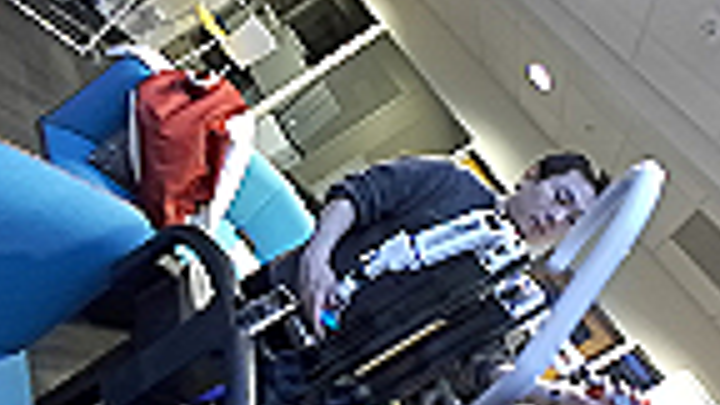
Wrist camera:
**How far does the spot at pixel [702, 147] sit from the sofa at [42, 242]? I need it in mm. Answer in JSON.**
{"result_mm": 2900}

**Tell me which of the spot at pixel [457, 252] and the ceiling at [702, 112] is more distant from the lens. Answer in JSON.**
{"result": "ceiling at [702, 112]"}

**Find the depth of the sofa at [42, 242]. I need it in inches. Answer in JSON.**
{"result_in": 29.1}

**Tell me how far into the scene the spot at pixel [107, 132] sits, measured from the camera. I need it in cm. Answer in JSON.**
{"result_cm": 157.0}

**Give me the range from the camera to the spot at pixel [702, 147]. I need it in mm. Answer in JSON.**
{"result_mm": 2364}

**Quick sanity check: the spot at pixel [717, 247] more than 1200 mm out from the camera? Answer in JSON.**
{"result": true}

